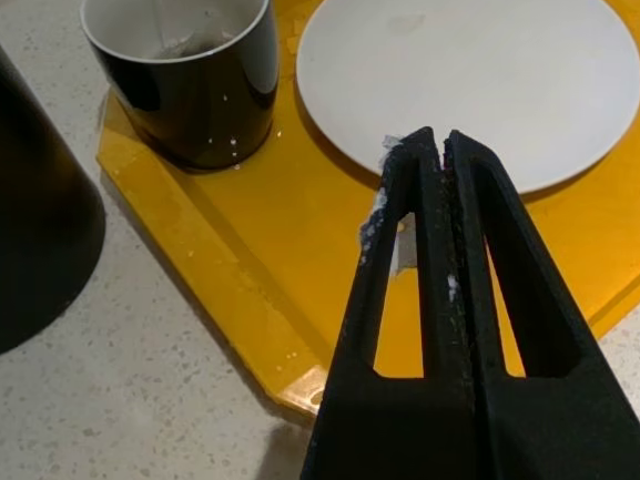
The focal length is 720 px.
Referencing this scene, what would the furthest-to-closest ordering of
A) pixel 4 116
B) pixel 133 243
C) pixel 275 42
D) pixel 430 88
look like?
pixel 430 88 → pixel 133 243 → pixel 275 42 → pixel 4 116

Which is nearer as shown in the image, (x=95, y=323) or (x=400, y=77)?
(x=95, y=323)

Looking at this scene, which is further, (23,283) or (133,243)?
(133,243)

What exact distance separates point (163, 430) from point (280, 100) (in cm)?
19.9

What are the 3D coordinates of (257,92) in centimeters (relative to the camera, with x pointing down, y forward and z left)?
(-7.6, 36.9, 3.1)

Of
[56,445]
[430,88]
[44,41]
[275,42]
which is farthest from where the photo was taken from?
[44,41]

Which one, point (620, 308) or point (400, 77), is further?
point (400, 77)

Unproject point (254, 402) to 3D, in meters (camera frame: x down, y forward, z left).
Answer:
(0.074, 0.340, 0.029)

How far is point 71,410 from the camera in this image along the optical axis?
345 mm

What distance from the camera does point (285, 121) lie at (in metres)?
0.422

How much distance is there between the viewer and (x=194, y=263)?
34.9 centimetres

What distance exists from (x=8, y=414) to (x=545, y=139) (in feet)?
0.993

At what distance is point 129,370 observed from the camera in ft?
1.160

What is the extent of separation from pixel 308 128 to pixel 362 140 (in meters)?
0.039

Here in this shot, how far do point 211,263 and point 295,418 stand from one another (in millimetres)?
82

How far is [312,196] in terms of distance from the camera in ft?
1.294

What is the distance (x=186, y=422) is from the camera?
338 mm

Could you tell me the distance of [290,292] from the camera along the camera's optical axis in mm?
366

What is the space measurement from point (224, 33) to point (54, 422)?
8.28 inches

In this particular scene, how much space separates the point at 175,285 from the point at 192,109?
0.296ft

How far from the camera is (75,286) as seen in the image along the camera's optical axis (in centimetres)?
37.4

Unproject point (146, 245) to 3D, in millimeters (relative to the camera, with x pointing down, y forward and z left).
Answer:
(2, 391, 90)

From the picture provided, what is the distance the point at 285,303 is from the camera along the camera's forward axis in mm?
360
